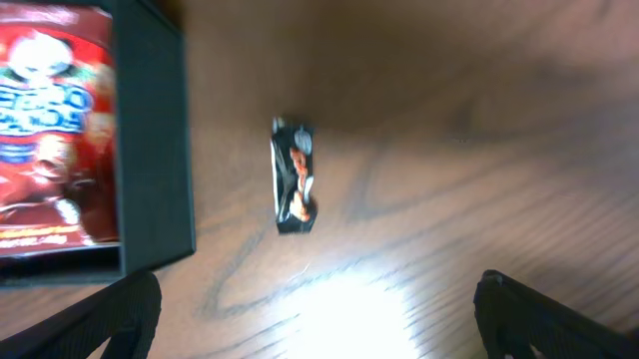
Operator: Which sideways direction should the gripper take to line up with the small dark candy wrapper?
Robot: left
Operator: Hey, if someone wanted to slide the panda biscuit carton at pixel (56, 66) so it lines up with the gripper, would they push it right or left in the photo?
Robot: right
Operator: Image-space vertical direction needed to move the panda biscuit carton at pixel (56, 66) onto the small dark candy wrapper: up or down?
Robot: down
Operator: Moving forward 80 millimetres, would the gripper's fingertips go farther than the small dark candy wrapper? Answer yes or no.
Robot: No.
